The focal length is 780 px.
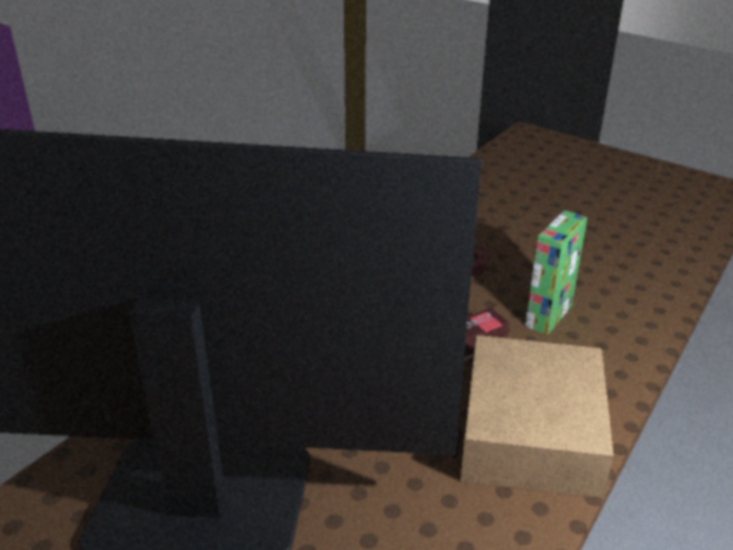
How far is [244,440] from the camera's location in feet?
2.762

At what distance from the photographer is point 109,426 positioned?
84.7 cm

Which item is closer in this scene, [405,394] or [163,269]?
[163,269]

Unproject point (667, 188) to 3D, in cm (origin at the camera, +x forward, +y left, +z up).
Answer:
(156.6, -63.0, 18.1)

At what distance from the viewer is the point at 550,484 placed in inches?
35.24

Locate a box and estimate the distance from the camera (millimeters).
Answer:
(537, 417), 905 millimeters

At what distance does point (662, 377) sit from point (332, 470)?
484mm

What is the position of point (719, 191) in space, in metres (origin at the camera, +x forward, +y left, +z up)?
(1.558, -0.740, 0.175)

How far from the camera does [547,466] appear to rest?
2.887ft

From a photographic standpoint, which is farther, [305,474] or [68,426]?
[305,474]

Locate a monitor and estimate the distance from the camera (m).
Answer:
[211, 292], 0.740 m

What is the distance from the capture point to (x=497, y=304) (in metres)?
1.219

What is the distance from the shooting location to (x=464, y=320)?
0.729 m

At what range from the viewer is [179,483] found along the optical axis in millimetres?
847

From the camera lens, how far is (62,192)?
27.43 inches

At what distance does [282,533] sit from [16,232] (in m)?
0.403

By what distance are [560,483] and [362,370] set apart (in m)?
0.297

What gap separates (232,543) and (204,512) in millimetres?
50
